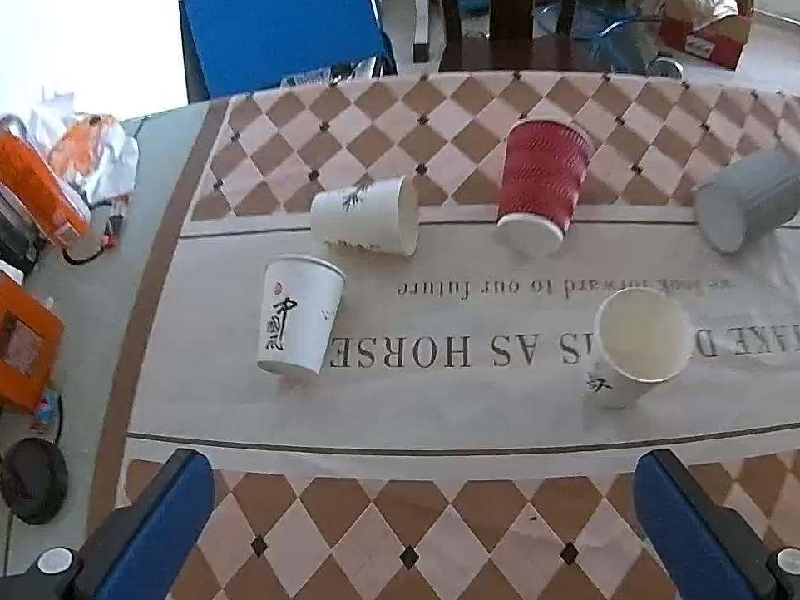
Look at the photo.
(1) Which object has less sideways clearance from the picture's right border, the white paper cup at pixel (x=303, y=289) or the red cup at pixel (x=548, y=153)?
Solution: The red cup
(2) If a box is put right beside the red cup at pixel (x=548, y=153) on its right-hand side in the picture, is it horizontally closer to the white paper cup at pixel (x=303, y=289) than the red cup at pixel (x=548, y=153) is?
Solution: No
